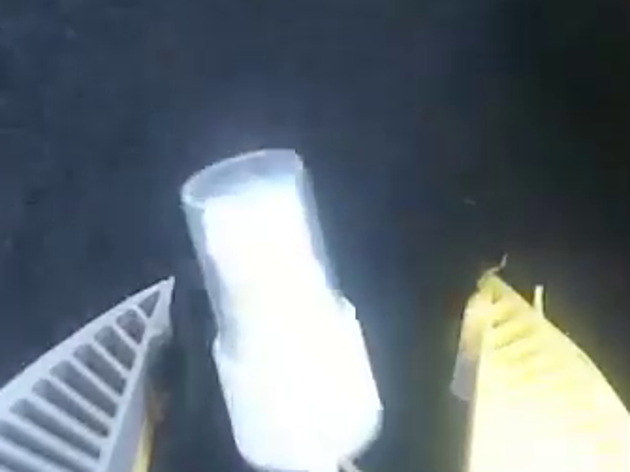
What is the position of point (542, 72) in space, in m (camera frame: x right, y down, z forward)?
(0.037, -0.027, 0.140)

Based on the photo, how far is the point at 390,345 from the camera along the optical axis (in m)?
0.156

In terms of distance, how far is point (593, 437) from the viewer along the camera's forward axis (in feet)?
0.321

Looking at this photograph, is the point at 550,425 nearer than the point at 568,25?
Yes

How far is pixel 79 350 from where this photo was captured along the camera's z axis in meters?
0.112

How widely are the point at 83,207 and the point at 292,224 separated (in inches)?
1.60

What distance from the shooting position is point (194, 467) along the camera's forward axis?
0.160m

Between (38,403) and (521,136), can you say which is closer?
(38,403)

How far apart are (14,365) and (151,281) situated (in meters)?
0.028

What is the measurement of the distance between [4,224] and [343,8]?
0.065 metres

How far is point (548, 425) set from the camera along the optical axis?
100 millimetres

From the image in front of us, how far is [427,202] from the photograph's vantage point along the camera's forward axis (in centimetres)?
14.6

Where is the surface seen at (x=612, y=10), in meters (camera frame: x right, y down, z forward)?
(0.047, -0.036, 0.137)

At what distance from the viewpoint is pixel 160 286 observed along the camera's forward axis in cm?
12.8

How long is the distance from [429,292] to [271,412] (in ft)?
0.151

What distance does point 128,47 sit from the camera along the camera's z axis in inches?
5.06

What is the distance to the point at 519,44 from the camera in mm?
137

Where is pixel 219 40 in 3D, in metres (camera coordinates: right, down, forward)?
(-0.015, -0.030, 0.130)

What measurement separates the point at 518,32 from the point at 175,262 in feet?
0.221

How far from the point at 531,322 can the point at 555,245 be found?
3.6 centimetres

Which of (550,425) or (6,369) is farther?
(6,369)
